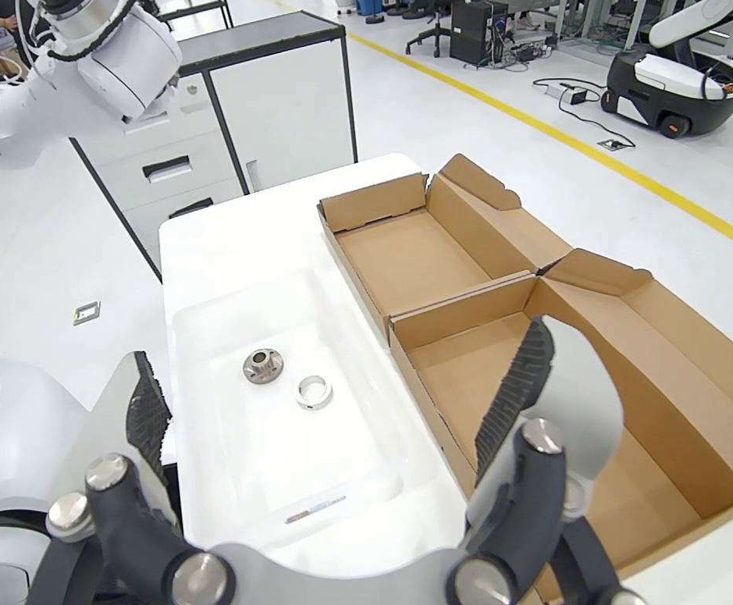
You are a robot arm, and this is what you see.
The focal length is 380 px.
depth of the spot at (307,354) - 52.9 centimeters.
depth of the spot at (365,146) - 248.7 centimeters.
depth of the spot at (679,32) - 213.6 centimeters.
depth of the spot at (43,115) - 42.2 centimeters.
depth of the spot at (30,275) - 187.6 centimeters.
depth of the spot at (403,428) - 43.9 centimeters.
